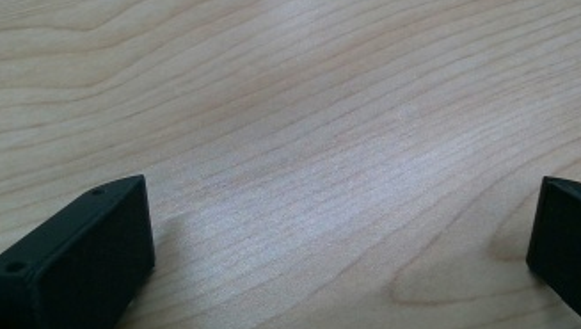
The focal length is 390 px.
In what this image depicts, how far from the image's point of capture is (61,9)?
0.137 m

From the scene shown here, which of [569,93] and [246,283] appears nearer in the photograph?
[246,283]

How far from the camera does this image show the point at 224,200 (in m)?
0.103

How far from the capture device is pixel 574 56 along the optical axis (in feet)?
0.398

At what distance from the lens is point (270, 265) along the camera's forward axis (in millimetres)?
95

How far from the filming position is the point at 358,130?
0.111m

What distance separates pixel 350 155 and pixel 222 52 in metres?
0.055

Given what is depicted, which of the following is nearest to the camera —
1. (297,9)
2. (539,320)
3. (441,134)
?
(539,320)

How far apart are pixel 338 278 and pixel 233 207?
0.032 meters

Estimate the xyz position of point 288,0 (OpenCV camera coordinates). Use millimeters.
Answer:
(-1, -58, 136)

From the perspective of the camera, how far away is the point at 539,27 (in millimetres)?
127

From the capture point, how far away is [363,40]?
0.127m

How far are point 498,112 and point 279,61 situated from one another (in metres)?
0.069

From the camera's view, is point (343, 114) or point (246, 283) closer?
point (246, 283)

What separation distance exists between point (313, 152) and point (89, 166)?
0.063 metres

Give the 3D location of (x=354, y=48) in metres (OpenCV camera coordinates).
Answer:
(0.021, -0.038, 0.125)

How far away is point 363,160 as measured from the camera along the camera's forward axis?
0.350ft

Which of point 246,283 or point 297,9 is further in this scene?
point 297,9

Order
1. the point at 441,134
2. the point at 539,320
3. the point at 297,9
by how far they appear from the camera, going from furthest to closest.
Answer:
the point at 297,9
the point at 441,134
the point at 539,320

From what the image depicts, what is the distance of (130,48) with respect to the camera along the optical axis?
0.128m

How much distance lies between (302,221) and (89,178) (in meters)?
0.060

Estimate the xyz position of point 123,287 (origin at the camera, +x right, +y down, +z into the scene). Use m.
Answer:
(-0.032, 0.024, 0.075)

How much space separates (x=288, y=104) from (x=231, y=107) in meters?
0.017
